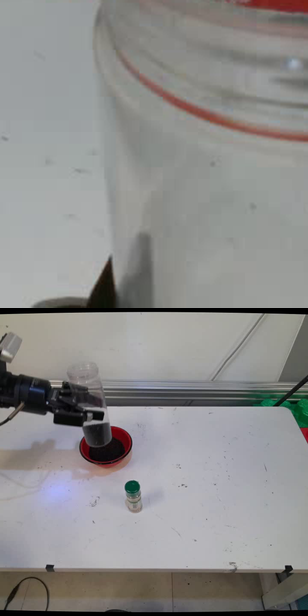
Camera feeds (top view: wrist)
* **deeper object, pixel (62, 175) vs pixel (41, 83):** pixel (41, 83)
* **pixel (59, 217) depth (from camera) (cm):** 57.8
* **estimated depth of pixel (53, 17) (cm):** 80.2
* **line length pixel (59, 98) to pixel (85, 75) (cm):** 4.2
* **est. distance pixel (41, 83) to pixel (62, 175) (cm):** 12.2
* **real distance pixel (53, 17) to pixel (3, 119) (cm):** 17.3
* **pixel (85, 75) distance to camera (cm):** 72.3
